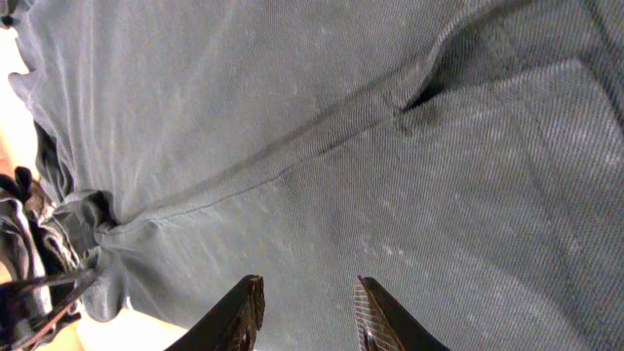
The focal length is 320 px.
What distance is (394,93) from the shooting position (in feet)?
0.380

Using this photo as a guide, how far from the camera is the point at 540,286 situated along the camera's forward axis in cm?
10.3

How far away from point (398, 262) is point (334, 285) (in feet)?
0.138

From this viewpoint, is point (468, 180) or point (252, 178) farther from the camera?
point (252, 178)

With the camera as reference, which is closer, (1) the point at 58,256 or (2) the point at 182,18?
(2) the point at 182,18

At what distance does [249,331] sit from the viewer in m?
0.081

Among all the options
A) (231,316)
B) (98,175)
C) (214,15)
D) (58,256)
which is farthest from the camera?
(58,256)

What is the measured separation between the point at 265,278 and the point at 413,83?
0.147 metres

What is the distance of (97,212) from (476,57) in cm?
41.2

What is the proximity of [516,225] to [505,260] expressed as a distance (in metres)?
0.014

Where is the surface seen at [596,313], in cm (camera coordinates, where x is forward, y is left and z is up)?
(9.5, -8.7, -4.2)

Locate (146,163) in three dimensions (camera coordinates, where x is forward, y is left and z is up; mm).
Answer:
(265, 136, 9)

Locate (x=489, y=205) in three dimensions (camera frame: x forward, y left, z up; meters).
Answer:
(0.106, -0.061, -0.010)

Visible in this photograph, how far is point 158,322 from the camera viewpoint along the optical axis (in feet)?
1.178

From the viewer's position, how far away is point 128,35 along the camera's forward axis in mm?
227

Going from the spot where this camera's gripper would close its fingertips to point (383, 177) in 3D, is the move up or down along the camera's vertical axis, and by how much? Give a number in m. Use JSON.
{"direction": "up", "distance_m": 0.033}

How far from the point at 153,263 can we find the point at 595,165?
342 millimetres

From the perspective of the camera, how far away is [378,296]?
76 millimetres

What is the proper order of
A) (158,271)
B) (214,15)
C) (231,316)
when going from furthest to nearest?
1. (158,271)
2. (214,15)
3. (231,316)

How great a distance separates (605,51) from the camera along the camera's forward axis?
0.079 m

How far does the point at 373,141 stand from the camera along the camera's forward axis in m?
0.127

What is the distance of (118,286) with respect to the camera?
38.5cm

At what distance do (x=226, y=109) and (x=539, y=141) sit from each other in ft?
0.479

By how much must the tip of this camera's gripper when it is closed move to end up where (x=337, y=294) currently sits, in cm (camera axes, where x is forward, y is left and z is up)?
(6.9, -1.5, -2.7)

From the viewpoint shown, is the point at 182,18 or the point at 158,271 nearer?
the point at 182,18

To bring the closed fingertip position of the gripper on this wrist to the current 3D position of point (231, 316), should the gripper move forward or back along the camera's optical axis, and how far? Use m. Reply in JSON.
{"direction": "back", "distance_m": 0.029}

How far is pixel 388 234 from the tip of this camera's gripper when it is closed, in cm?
5.3
